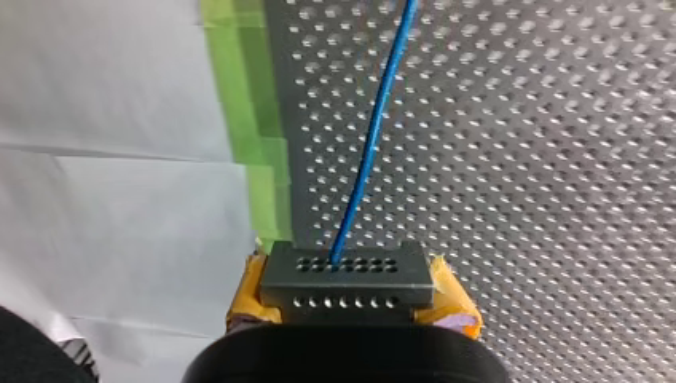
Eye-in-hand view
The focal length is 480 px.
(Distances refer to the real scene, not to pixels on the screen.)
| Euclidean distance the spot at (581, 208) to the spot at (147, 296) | 0.47 meters. |
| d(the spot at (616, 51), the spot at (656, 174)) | 0.11 meters. |
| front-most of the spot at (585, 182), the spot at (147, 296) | The spot at (585, 182). |
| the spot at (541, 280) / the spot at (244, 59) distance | 0.33 meters. |
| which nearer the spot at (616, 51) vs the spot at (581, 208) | The spot at (616, 51). |
